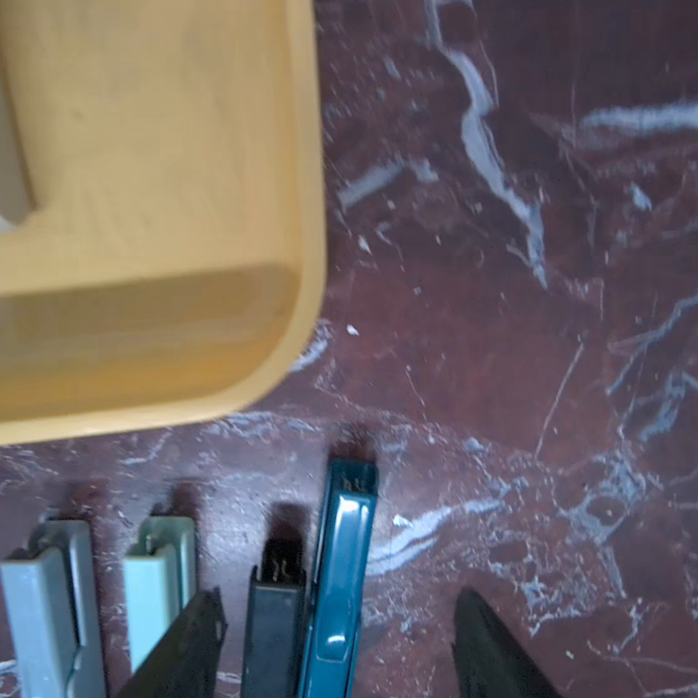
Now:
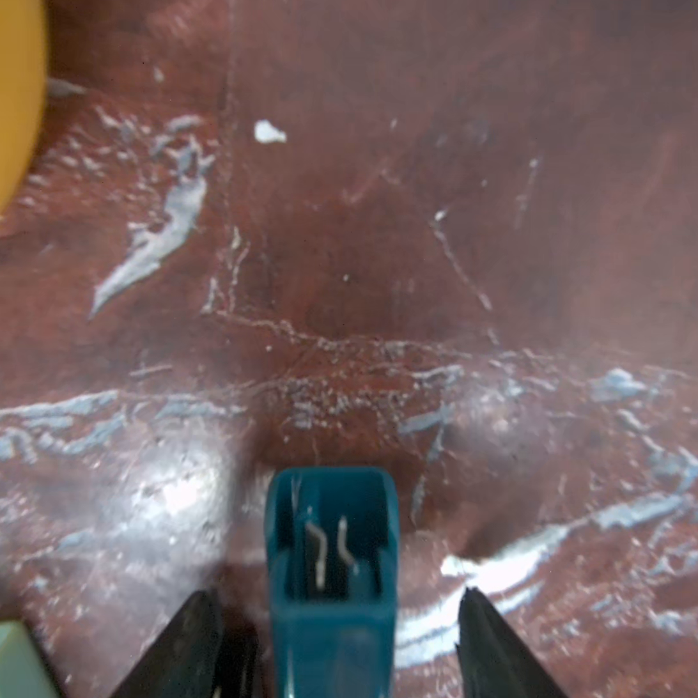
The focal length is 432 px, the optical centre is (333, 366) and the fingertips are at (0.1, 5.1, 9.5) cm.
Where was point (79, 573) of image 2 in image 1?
[227, 495]
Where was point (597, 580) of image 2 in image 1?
[463, 539]
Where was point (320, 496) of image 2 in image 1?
[347, 469]
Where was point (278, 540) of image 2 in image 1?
[333, 478]
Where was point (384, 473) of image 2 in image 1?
[375, 465]
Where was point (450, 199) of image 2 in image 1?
[413, 363]
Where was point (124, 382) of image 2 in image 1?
[275, 409]
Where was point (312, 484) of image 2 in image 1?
[344, 465]
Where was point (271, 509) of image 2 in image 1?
[330, 468]
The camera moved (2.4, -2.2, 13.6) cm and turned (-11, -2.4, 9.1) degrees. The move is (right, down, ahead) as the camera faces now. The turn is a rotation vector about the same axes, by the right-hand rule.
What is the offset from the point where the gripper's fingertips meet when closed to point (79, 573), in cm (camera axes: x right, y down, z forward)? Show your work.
In image 1: (227, 495)
Lens distortion: small
With the camera's turn undone = (227, 495) rotated by (11, 2.4, -9.1) degrees = (264, 421)
Parallax in x = 264 − 79 = 185 px
Pixels from centre = 264 − 333 = -69 px
Depth = (focal length × move right − pixels from centre × move ahead) ÷ parallax = (432 × 2.4 − (-69) × 13.6) ÷ 185 = (1036.8 − (-938.4)) ÷ 185 = 1975.2 ÷ 185 = 10.7 cm
Right of the camera ≈ -6.3 cm
Down from the camera ≈ 4.8 cm
Offset = (right, down, depth) − fingertips = (-6.3, 4.8, 10.7) − (0.1, 5.1, 9.5) = (-6.4, -0.3, 1.2) cm
If I closed now, would that point be between the fingertips? no
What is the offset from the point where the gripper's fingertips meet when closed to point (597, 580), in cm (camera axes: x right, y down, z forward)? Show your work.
In image 1: (463, 539)
Lens distortion: small
With the camera's turn undone = (463, 539) rotated by (11, 2.4, -9.1) degrees = (494, 428)
Parallax in y = 428 − 580 = -152 px
Pixels from centre = 428 − 366 = 62 px
Depth = (focal length × move down − pixels from centre × move ahead) ÷ parallax = (432 × (-2.2) − 62 × 13.6) ÷ (-152) = (-950.4 − 843.2) ÷ (-152) = -1793.6 ÷ (-152) = 11.8 cm
Right of the camera ≈ 7.2 cm
Down from the camera ≈ 5.5 cm
Offset = (right, down, depth) − fingertips = (7.2, 5.5, 11.8) − (0.1, 5.1, 9.5) = (7.1, 0.4, 2.3) cm
If I closed now, would that point be between the fingertips? no
